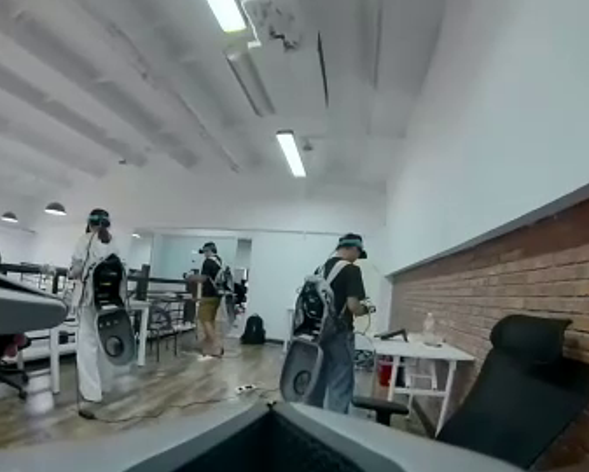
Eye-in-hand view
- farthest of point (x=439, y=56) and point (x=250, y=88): point (x=250, y=88)
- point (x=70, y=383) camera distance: 5.2 feet
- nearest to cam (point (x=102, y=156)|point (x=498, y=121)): point (x=498, y=121)
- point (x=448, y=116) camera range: 5.5 feet
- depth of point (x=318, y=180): 14.8 feet
